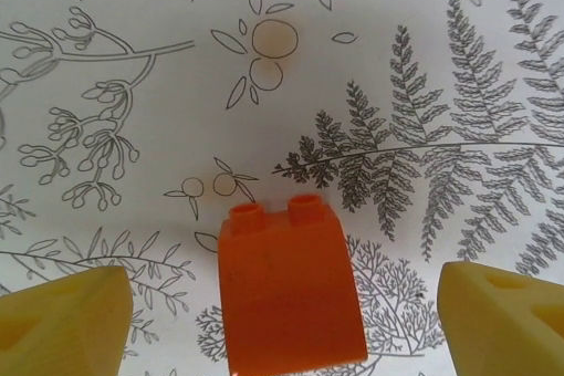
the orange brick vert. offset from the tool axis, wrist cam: down 0.008 metres
